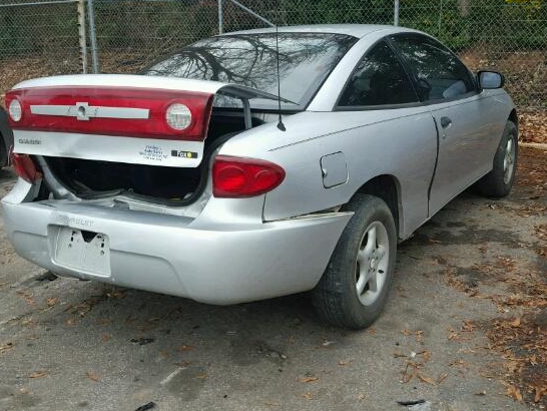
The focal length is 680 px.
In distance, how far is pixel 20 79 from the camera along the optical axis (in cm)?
1290

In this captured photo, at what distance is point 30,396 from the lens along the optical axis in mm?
3115

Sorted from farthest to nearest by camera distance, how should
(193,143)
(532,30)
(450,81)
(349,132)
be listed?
(532,30) > (450,81) > (349,132) > (193,143)

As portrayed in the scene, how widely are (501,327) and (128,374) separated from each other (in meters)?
1.95

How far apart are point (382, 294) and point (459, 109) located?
1.67 metres

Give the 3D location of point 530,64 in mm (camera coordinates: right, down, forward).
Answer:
(3824, -2095, 10024)

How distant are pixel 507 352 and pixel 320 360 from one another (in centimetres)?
93

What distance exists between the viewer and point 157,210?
10.4ft

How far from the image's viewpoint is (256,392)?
3.08 metres

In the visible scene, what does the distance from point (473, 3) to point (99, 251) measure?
8.72 m

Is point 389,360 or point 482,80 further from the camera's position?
point 482,80

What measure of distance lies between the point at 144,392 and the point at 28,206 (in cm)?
110

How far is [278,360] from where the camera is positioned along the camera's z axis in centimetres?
335

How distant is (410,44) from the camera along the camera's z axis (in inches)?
178

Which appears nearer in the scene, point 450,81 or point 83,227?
point 83,227

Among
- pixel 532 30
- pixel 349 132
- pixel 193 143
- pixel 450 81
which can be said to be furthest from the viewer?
pixel 532 30

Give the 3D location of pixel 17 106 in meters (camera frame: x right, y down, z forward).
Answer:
(-1.25, -0.48, 3.32)

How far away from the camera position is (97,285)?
432 cm

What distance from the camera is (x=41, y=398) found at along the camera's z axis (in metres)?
3.09

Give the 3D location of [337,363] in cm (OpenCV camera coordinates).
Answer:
(31, 77, 331)

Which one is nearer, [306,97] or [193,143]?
[193,143]

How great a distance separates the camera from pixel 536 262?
4534 millimetres

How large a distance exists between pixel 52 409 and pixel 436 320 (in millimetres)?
2029
